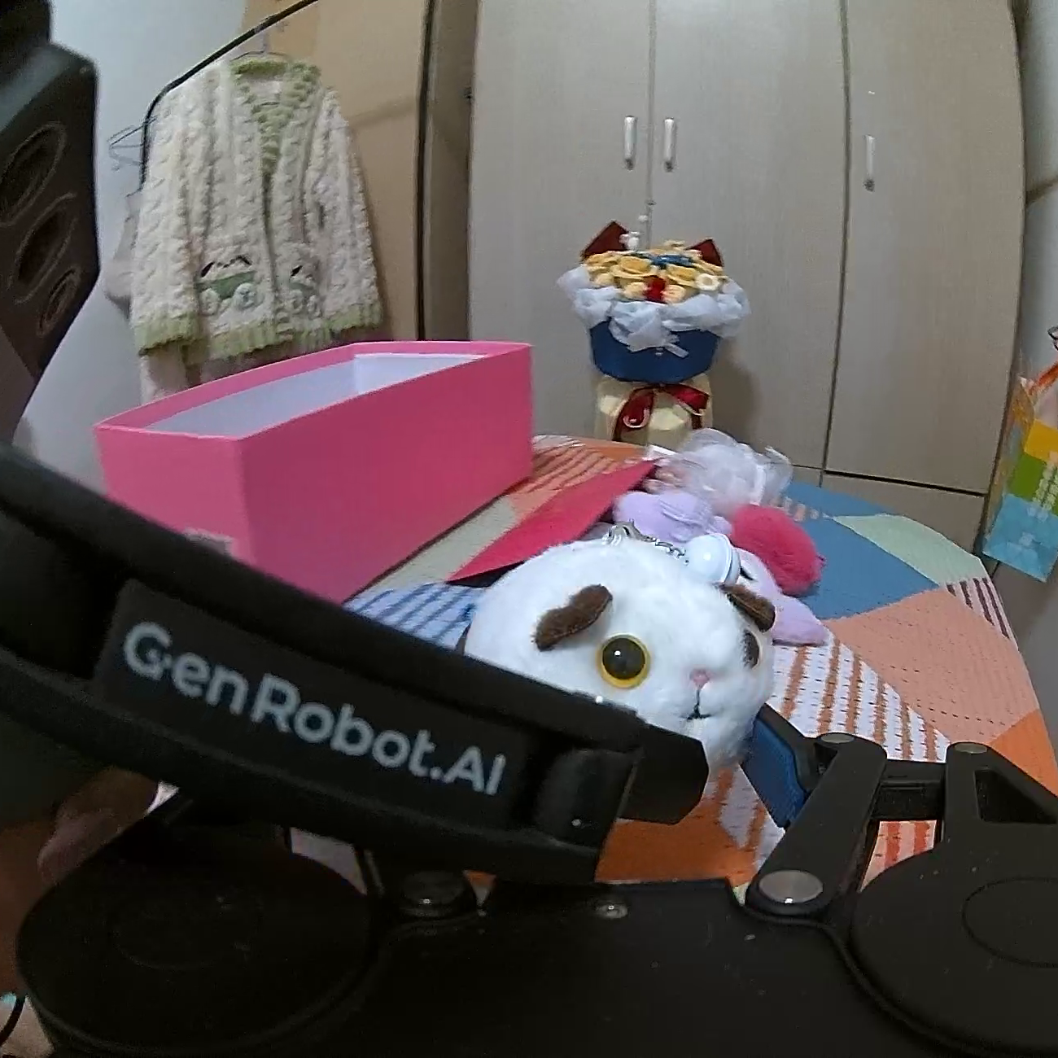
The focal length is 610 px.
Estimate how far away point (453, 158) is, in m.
1.131
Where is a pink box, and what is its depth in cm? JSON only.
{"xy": [323, 468], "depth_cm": 28.4}
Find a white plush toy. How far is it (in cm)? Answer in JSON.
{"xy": [612, 618], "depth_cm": 12.2}
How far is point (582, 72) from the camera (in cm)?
83.4
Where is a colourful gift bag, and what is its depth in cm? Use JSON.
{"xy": [1051, 453], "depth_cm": 57.5}
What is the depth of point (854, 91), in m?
0.746
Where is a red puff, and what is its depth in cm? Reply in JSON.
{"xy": [771, 534], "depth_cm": 34.3}
